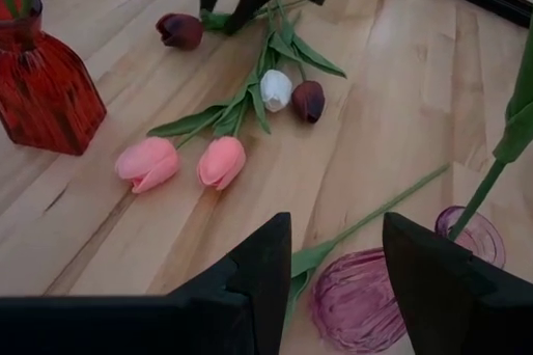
Trimming a strip off just one side edge, which side, left or right, would you crop to cut out the pink flower at pixel (222, 158) but keep the vase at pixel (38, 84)?
1) right 2) left
1) right
If the image were rotated by four quarter turns, would the vase sit on the right or left?
1) right 2) left
2) left
Taking the gripper as zero, is the white flower at pixel (276, 81)'s sideways error toward the camera's left or right?
1) right 2) left
2) left
Quick one, camera's view: which side of the pink flower at pixel (222, 158) is closer to the gripper, left or right?
1) left 2) right
2) right
Sorting the white flower at pixel (276, 81) and the pink flower at pixel (222, 158) by pixel row counted from the top, largest first, which ends up first in the list: the pink flower at pixel (222, 158) or the white flower at pixel (276, 81)?
1) the pink flower 2) the white flower
1) the pink flower
